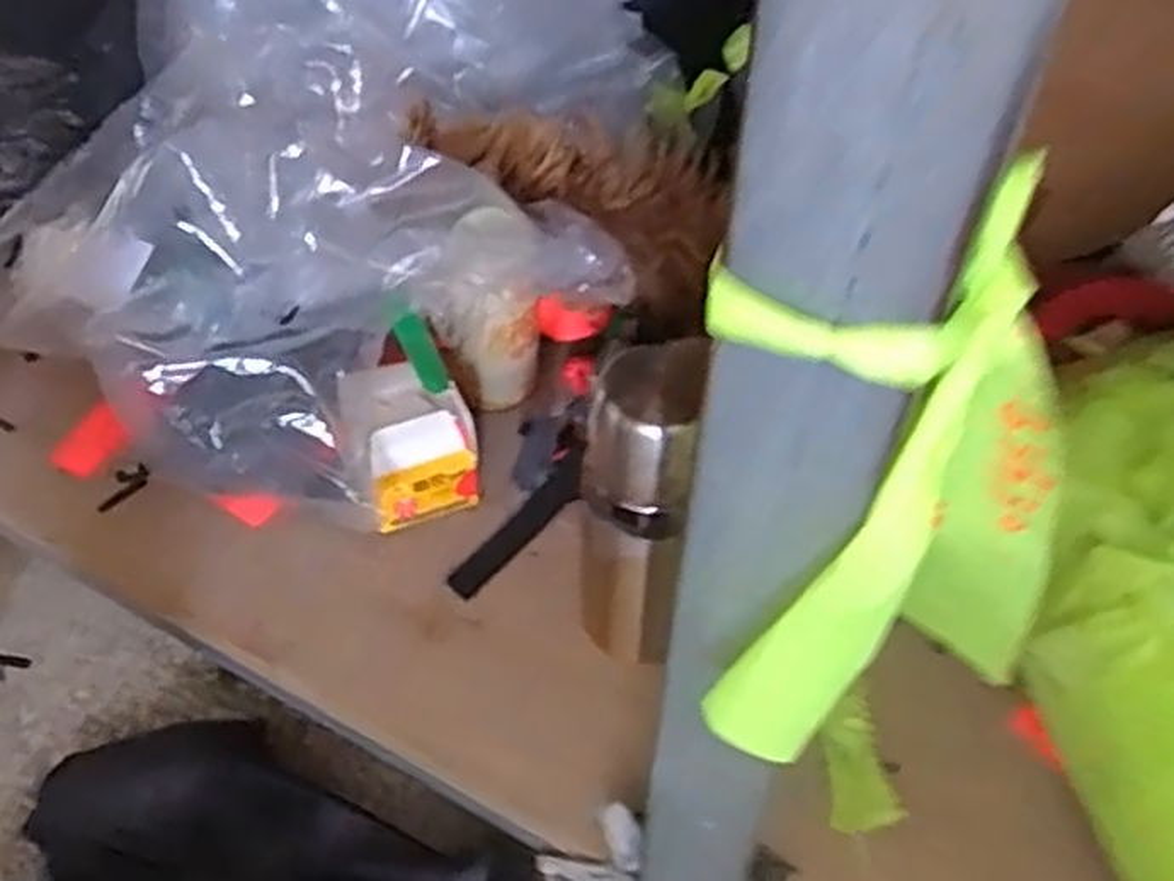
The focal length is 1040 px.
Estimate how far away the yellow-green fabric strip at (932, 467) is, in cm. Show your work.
Edges: (1045, 152), (719, 738)
Physical size ≈ 18.5 cm
Size in pixels = √((1045 − 719)² + (738 − 152)²) = 671 px
Depth = focal length × physical size ÷ size in pixels = 1040 × 18.5 ÷ 671 = 28.7 cm
